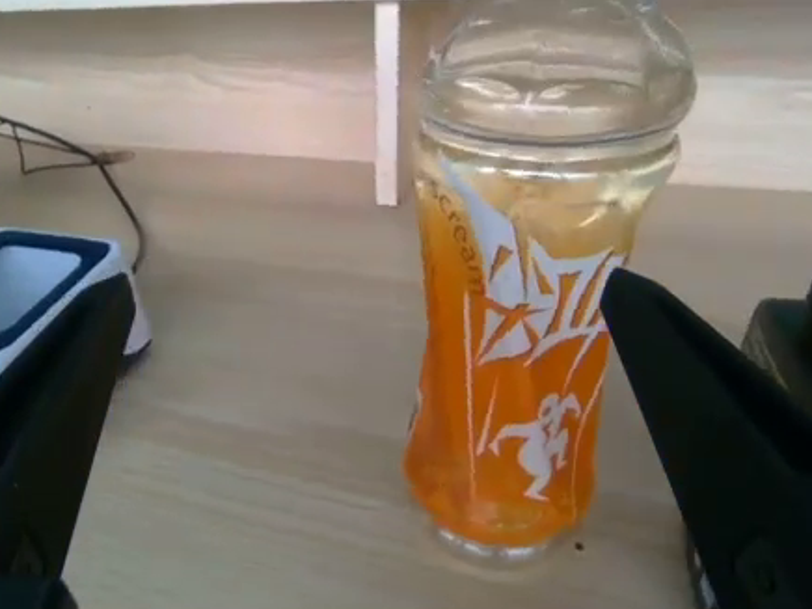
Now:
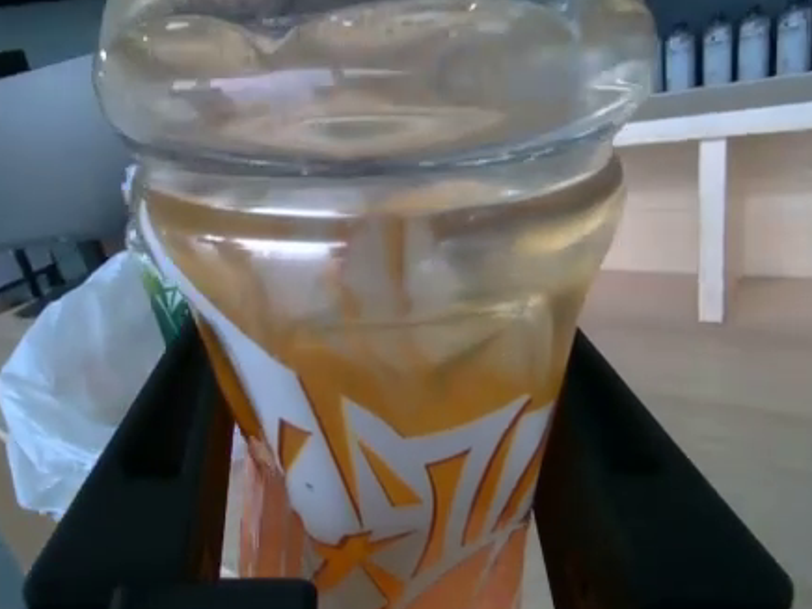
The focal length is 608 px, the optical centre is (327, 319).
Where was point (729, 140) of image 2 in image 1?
[401, 4]
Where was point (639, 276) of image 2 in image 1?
[330, 162]
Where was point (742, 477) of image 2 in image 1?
[388, 345]
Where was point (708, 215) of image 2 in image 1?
[382, 87]
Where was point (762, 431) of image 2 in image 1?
[413, 300]
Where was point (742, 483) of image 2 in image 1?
[387, 351]
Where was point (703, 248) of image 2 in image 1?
[378, 125]
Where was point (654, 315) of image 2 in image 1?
[337, 198]
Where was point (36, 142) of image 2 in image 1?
out of view
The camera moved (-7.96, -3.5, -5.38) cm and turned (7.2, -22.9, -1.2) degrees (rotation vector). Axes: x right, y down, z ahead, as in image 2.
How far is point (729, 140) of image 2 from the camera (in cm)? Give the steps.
Same point in image 1: (401, 4)
Lens distortion: small
Without the rotation = (401, 4) rotated by (-7.2, 22.9, 1.2) degrees = (669, 64)
Parallax in y = 64 - 140 = -76 px
Pixels from centre = 64 - 319 = -255 px
Depth = (focal length * move down - pixels from centre * move ahead) / parallax = (608 * (-3.5) - (-255) * (-5.38)) / (-76) = (-2128 - 1371.9) / (-76) = -3499.9 / (-76) = 46.1 cm
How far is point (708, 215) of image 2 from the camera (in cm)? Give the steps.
Same point in image 1: (382, 87)
Lens distortion: small
Without the rotation = (382, 87) rotated by (-7.2, 22.9, 1.2) degrees = (648, 153)
Parallax in y = 153 - 215 = -62 px
Pixels from centre = 153 - 319 = -166 px
Depth = (focal length * move down - pixels from centre * move ahead) / parallax = (608 * (-3.5) - (-166) * (-5.38)) / (-62) = (-2128 - 893.08) / (-62) = -3021.08 / (-62) = 48.7 cm
